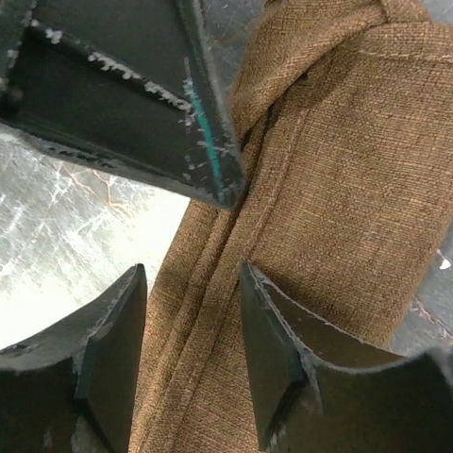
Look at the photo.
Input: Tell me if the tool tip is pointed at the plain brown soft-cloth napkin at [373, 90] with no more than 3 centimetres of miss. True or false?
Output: False.
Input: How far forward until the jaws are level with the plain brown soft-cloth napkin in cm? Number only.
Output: 3.7
